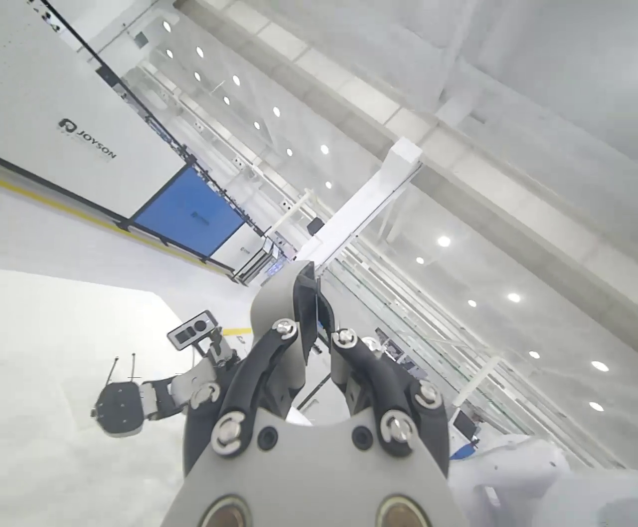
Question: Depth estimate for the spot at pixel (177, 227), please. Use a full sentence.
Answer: The spot at pixel (177, 227) sits 7.2 feet from the camera.

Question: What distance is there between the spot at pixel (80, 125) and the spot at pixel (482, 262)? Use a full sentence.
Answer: Taking depth into account, the spot at pixel (80, 125) and the spot at pixel (482, 262) are 14.8 feet apart.

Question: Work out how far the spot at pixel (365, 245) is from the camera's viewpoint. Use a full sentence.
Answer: The z-distance from the camera to the spot at pixel (365, 245) is 15.3 feet.

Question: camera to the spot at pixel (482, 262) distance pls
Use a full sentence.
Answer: The z-distance from the camera to the spot at pixel (482, 262) is 11.0 feet.

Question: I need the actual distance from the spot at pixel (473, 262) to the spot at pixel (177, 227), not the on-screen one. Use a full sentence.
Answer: In the real scene, the spot at pixel (473, 262) and the spot at pixel (177, 227) are separated by 13.3 feet, point to point.

